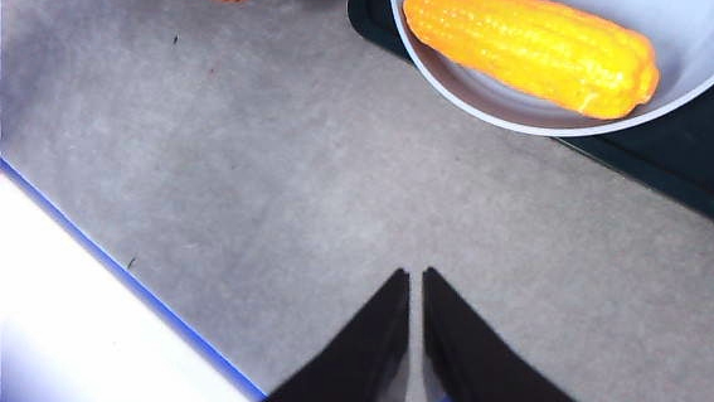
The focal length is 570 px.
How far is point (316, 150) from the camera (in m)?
0.353
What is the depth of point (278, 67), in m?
0.375
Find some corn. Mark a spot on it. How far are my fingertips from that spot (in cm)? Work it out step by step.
Where the fingertips would meet: pixel (417, 284), depth ≈ 12.3 cm
Corn: pixel (561, 54), depth ≈ 26.1 cm
Ahead = object depth − fingertip depth = 26.1 − 12.3 = 13.8 cm
Right of the fingertips ≈ 6.7 cm
Down from the fingertips ≈ -7.3 cm
Distance = √(ahead² + right² + down²) = √(13.8² + 6.7² + (-7.3)²) = 17.0 cm
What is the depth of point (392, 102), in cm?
34.2
